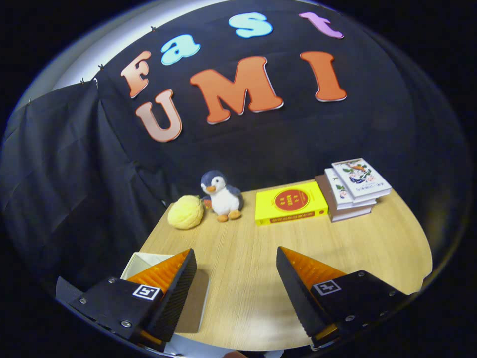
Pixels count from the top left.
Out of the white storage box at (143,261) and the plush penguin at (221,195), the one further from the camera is the plush penguin.
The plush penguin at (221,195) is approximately 0.12 m in width.
